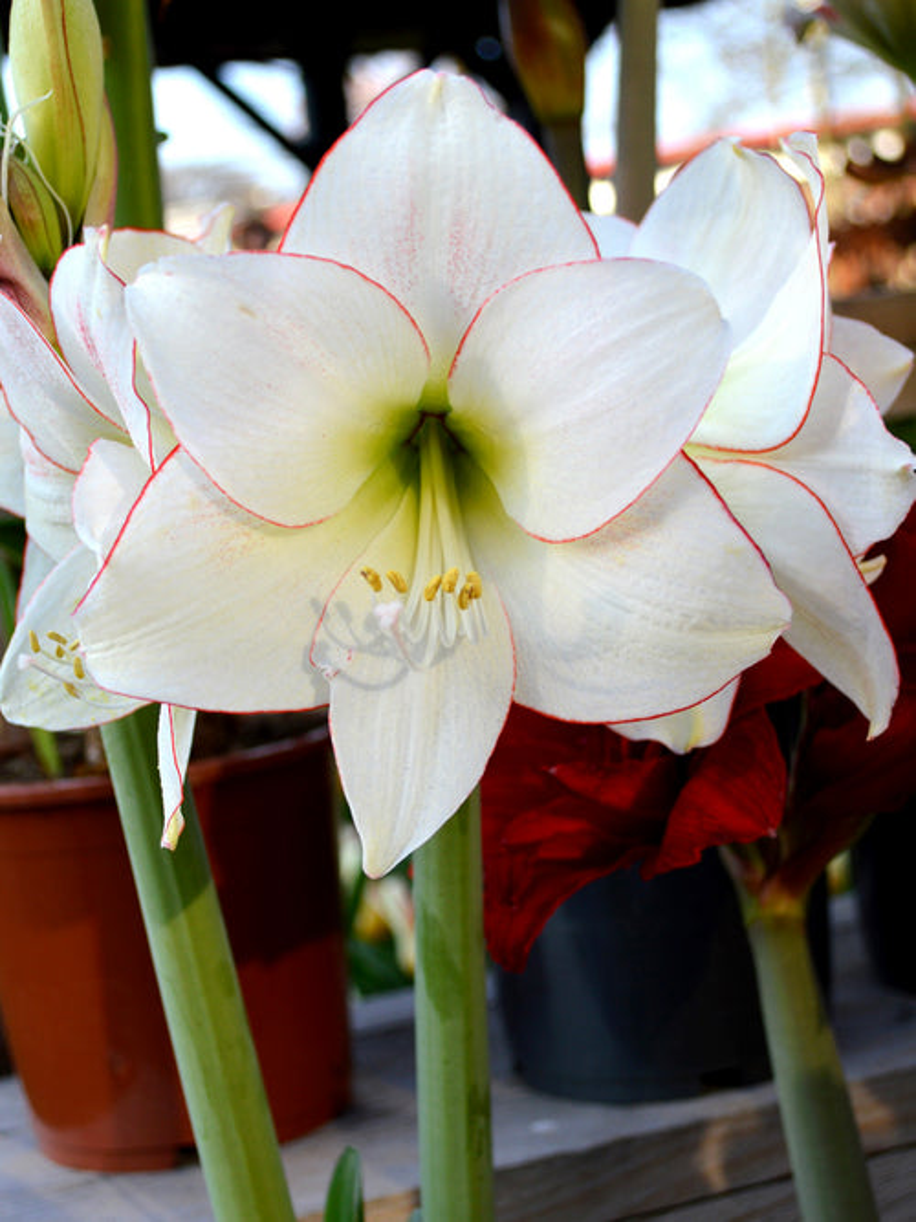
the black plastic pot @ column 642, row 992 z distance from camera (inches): 34.5
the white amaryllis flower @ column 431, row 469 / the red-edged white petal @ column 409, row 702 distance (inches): 2.5
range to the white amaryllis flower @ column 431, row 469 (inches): 21.6
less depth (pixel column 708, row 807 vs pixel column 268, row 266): pixel column 268, row 266
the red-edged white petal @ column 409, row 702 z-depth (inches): 20.7
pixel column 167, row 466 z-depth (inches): 19.9
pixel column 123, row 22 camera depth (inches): 26.7
